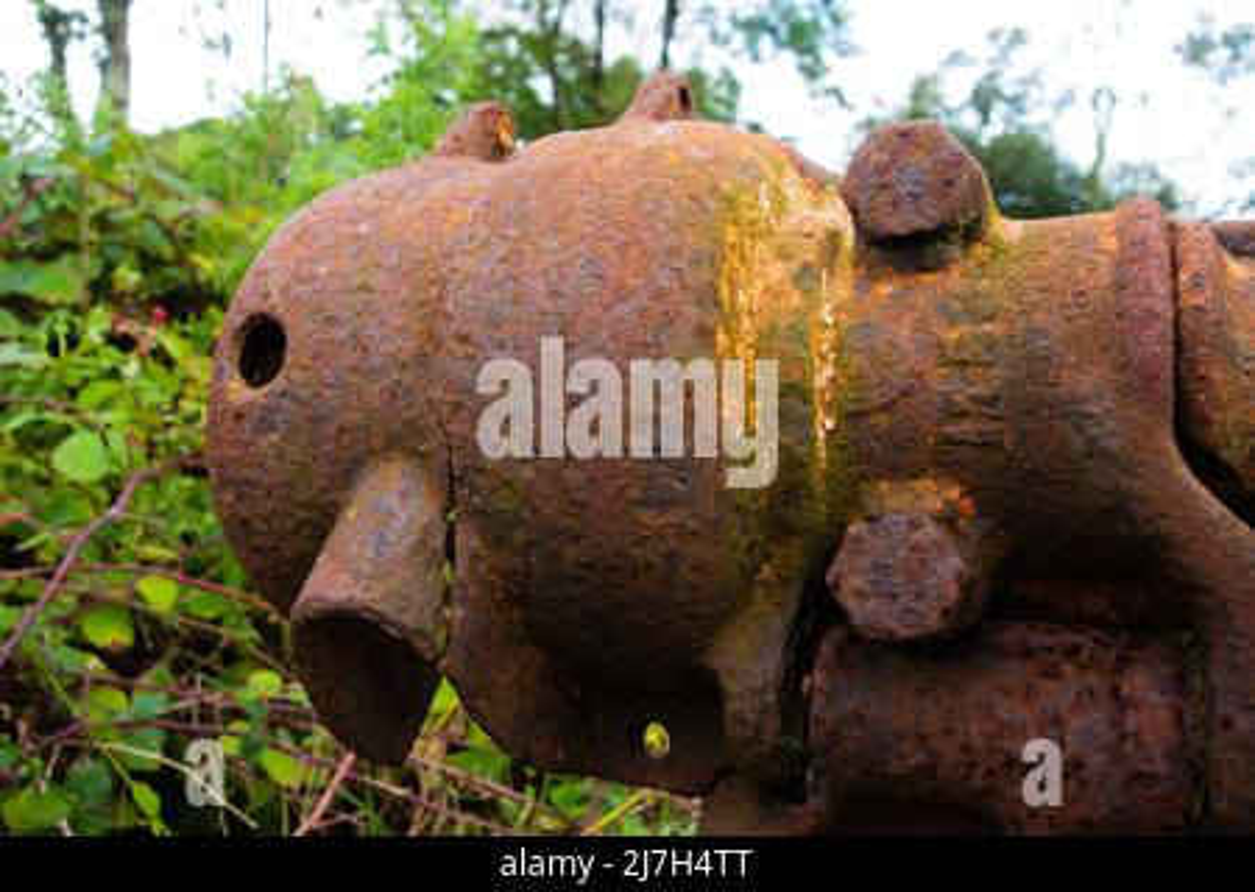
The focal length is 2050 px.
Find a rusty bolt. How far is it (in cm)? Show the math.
Position in the image: (904, 578)
Edges: (838, 553), (983, 606)
Size in pixels = √((983 - 838)² + (606 - 553)²) = 154 px
True size ≈ 4.4 cm
Distance = focal length × true size / size in pixels = 2050 × 4.4 / 154 = 58.6 cm
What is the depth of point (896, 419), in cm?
59.7
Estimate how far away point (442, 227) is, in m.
0.65
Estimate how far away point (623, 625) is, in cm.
61.4
